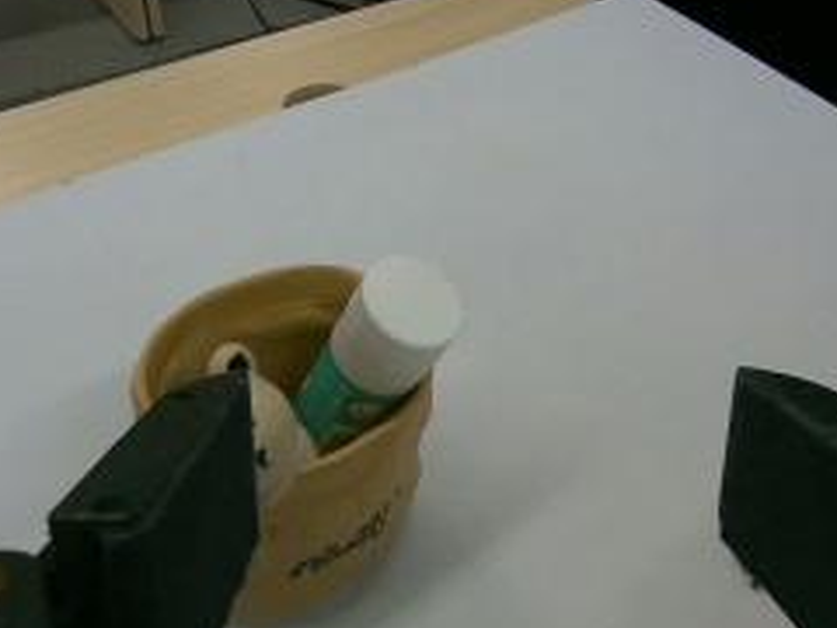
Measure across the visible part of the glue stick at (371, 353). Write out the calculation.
Actual size: about 2.3 cm
Edges: (337, 328), (412, 385)
Apparent size = sqrt((412 - 337)^2 + (385 - 328)^2) = 94 px
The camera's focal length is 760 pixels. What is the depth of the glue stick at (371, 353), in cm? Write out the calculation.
Depth = focal length * actual size / apparent size = 760 * 2.3 / 94 = 18.6 cm
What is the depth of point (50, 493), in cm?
24.9
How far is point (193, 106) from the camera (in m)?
0.422
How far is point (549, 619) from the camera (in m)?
0.240
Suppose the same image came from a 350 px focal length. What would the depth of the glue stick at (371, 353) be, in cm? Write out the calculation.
Depth = focal length * actual size / apparent size = 350 * 2.3 / 94 = 8.6 cm
